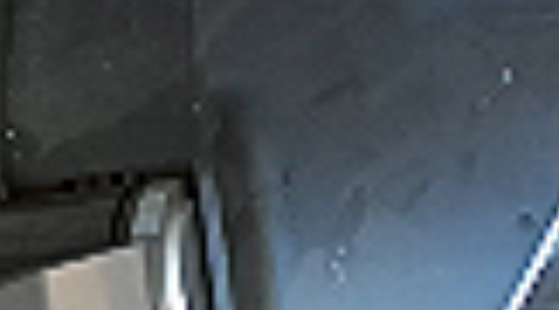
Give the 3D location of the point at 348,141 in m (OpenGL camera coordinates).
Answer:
(0.043, 0.008, -0.402)

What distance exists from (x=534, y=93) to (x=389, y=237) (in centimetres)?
12.2

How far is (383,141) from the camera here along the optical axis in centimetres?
39.9

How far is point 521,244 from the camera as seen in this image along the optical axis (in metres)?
0.383

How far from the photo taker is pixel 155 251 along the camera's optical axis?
32.1 centimetres

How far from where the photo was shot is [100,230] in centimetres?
33.3

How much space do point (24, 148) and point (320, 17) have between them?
25.2cm

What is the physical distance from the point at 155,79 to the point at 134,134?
0.149ft

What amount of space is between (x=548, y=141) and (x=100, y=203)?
27.1 cm

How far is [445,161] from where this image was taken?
392 millimetres

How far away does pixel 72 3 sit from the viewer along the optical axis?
484 mm

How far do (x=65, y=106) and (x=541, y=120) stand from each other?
0.335 m

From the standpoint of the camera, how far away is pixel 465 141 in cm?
39.2

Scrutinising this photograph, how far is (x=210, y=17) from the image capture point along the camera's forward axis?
0.425m

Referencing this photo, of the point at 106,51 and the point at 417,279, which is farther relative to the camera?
the point at 106,51

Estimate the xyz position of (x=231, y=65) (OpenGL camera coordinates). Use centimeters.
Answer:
(-3.4, 6.2, -41.9)

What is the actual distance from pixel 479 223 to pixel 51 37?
1.153 feet

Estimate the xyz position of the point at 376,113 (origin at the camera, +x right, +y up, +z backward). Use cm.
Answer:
(6.0, 2.6, -40.1)

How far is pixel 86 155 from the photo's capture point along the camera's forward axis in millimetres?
455

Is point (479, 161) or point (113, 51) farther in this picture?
point (113, 51)
